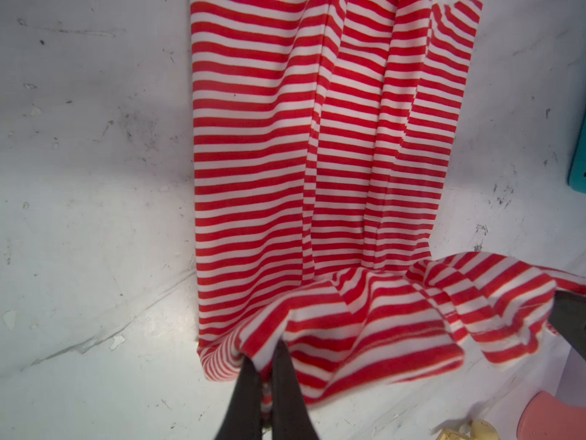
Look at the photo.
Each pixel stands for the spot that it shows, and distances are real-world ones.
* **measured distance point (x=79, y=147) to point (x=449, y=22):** 28.2 centimetres
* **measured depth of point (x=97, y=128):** 12.4 centimetres
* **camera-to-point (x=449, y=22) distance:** 21.2 centimetres
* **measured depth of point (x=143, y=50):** 12.7 centimetres
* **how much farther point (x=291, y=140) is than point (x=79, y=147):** 4.3 centimetres
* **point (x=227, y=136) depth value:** 15.0 centimetres
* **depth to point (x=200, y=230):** 15.3 centimetres
